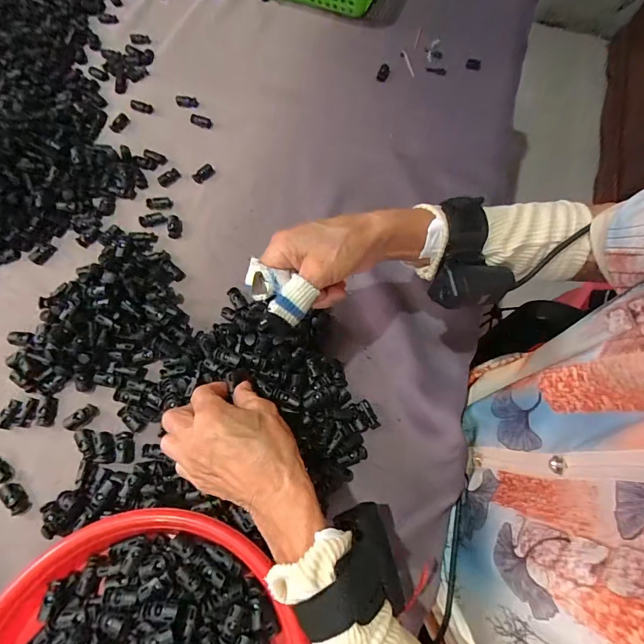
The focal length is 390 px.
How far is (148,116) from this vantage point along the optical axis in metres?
0.53

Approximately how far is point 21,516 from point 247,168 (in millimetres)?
432

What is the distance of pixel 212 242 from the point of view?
18.53 inches

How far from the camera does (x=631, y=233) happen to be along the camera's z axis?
0.896ft

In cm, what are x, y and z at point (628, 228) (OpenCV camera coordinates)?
(22.6, -6.9, 27.5)

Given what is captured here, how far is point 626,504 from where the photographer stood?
0.21 meters

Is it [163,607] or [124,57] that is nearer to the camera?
[163,607]

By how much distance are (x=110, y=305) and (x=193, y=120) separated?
0.29 metres

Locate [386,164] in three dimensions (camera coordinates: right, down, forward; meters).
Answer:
(0.086, -0.207, 0.501)

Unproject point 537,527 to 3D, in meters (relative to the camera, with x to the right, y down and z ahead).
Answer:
(0.142, 0.134, 0.253)

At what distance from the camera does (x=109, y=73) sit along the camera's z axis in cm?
55.9

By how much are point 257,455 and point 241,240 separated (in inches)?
11.14

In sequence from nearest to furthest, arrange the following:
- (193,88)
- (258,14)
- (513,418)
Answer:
(513,418) < (193,88) < (258,14)

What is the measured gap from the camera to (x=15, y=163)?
1.462 ft

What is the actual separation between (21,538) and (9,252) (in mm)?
292

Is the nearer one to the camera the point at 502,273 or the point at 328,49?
the point at 502,273

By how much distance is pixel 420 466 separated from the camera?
0.36 meters

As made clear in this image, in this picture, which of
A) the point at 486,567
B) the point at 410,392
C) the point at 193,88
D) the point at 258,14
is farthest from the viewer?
the point at 258,14

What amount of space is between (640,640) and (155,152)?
0.60m

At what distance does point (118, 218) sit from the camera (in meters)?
0.47

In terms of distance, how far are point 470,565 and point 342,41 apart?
0.73 m

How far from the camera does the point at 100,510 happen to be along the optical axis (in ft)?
1.13

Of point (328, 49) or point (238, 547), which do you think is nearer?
point (238, 547)
